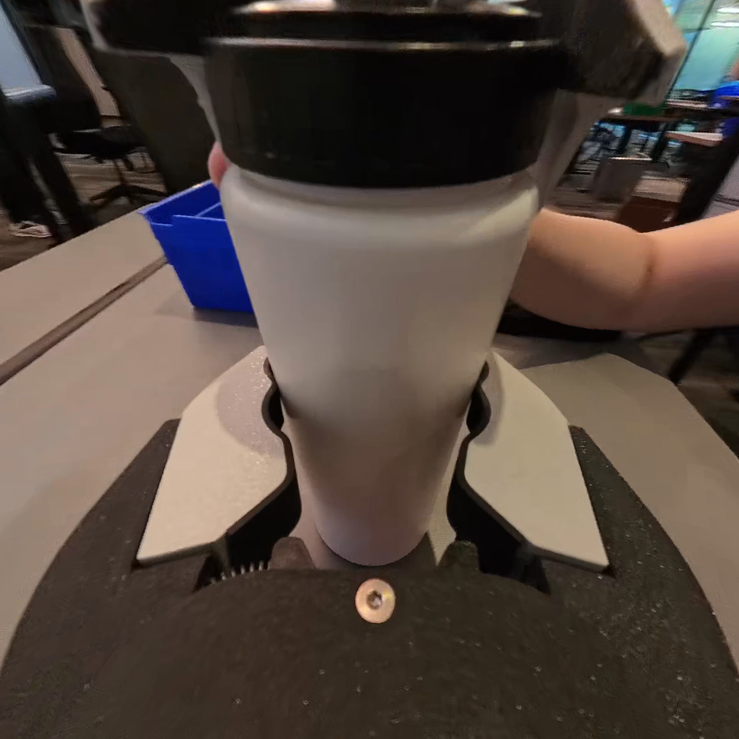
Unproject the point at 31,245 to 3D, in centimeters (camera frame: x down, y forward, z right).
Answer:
(-81.6, 223.8, -219.8)

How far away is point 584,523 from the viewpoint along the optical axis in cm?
6.3

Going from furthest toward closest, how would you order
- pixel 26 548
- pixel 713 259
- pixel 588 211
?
pixel 588 211
pixel 713 259
pixel 26 548

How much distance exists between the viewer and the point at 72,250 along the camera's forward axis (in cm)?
48.3

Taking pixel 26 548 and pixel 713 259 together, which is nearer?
pixel 26 548

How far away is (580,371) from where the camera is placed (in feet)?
1.02

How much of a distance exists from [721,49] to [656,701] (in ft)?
24.71

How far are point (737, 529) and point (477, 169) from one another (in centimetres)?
29.1

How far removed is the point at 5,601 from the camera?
168 mm

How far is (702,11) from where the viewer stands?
168.77 inches

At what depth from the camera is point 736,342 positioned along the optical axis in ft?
4.89

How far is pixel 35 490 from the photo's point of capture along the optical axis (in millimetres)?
211

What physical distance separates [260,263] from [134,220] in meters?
0.68

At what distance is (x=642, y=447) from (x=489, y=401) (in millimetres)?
235

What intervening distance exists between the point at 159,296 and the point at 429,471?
40.1 cm

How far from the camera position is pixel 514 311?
35.5 centimetres

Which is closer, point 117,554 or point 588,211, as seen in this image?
point 117,554

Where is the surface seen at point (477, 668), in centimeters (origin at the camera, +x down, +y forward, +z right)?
(3.9, 4.3, 1.4)

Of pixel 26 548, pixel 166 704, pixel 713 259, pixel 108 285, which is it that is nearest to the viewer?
pixel 166 704

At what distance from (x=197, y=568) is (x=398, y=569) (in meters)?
0.15

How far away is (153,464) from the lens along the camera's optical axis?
0.08 meters

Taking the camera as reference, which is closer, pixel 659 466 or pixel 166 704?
pixel 166 704

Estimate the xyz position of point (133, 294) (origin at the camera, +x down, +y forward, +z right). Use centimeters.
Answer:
(-8.7, 39.6, -27.3)
